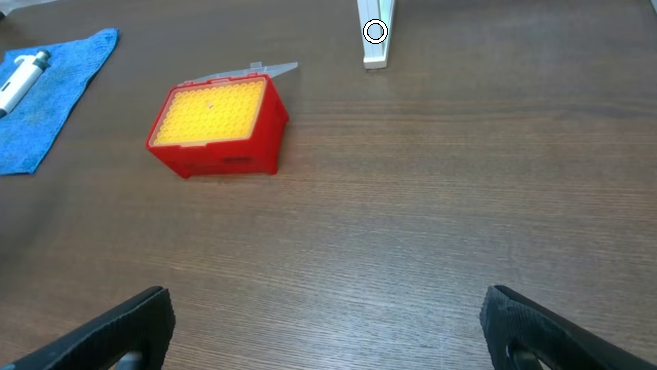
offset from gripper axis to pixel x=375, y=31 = Right: 46 mm and up: 50 mm
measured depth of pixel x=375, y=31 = 359 mm
